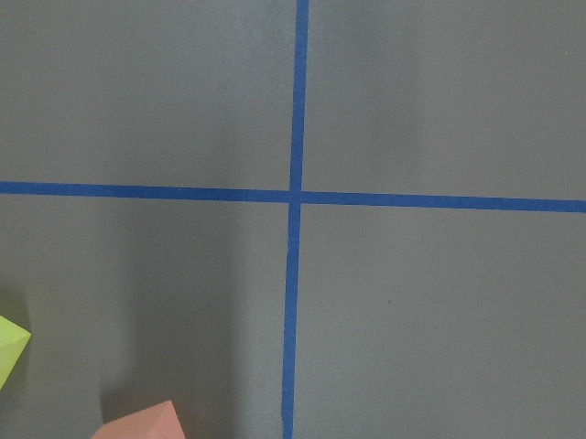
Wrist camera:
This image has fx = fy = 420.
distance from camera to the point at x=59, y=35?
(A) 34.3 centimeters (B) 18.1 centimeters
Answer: (A)
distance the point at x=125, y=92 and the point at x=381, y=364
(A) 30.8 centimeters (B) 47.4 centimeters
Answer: (A)
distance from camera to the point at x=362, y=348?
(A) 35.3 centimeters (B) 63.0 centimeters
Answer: (A)
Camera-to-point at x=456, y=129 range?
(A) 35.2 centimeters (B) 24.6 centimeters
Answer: (A)
